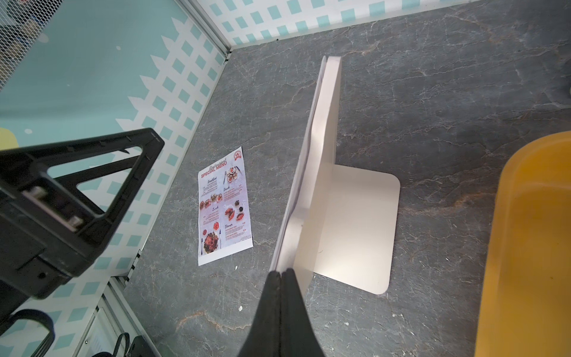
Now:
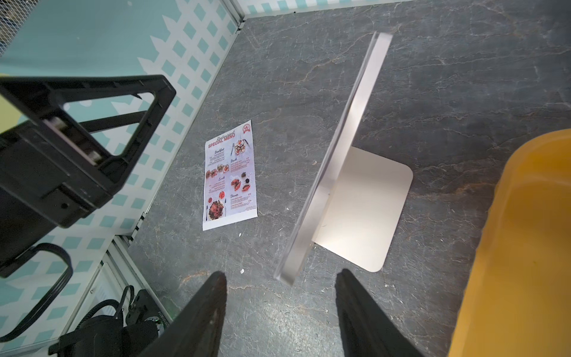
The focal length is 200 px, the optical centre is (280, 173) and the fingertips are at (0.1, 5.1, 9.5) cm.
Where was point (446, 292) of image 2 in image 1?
[459, 318]
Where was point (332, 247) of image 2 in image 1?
[332, 275]
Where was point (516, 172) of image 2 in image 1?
[514, 180]
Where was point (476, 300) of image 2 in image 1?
[493, 326]
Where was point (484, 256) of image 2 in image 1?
[494, 274]
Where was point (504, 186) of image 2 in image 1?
[504, 195]
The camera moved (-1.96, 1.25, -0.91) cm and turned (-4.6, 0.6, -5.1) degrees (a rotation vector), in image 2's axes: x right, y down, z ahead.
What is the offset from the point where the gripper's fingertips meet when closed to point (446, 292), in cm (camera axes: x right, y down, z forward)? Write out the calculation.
Same point in image 1: (459, 318)
Lens distortion: small
With the camera's turn undone = (459, 318) rotated by (4.6, -0.6, 5.1) degrees = (434, 308)
Disparity in y = 308 - 292 = 16 px
Pixels from centre = 308 - 173 = 135 px
Depth = (focal length * move down - pixels from centre * move ahead) / disparity = (200 * 1.25 - 135 * (-0.91)) / 16 = (250 - (-122.85)) / 16 = 372.85 / 16 = 23.3 cm
Right of the camera ≈ 19.3 cm
Down from the camera ≈ 13.0 cm
From the fingertips = (right, down, depth) - fingertips = (19.3, 13.0, 23.3) - (0.1, 5.1, 9.5) = (19.2, 7.9, 13.8) cm
Is that point where the fingertips would close? no
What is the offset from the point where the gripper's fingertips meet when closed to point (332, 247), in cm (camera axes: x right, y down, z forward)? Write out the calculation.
Same point in image 1: (332, 275)
Lens distortion: small
With the camera's turn undone = (332, 275) rotated by (4.6, -0.6, 5.1) degrees = (320, 259)
Disparity in x = 320 - 332 = -12 px
Pixels from centre = 320 - 280 = 40 px
Depth = (focal length * move right - pixels from centre * move ahead) / disparity = (200 * (-1.96) - 40 * (-0.91)) / (-12) = (-392 - (-36.4)) / (-12) = -355.6 / (-12) = 29.6 cm
Right of the camera ≈ 7.6 cm
Down from the camera ≈ 10.3 cm
From the fingertips = (right, down, depth) - fingertips = (7.6, 10.3, 29.6) - (0.1, 5.1, 9.5) = (7.5, 5.2, 20.1) cm
Is that point where the fingertips would close? no
